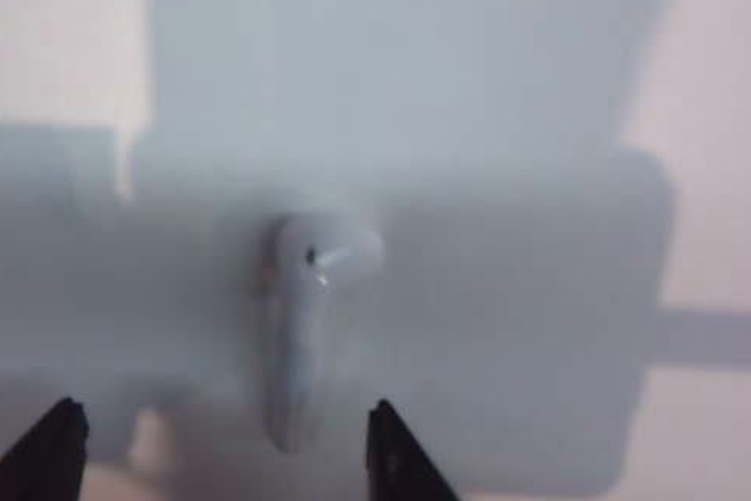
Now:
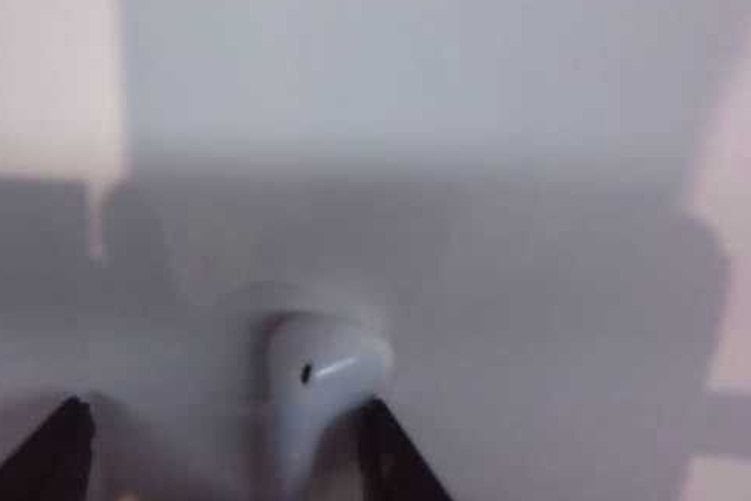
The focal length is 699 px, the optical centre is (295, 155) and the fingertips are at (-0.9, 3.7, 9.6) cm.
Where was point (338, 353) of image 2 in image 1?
[336, 241]
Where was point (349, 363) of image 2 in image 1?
[346, 251]
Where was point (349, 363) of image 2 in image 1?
[346, 251]
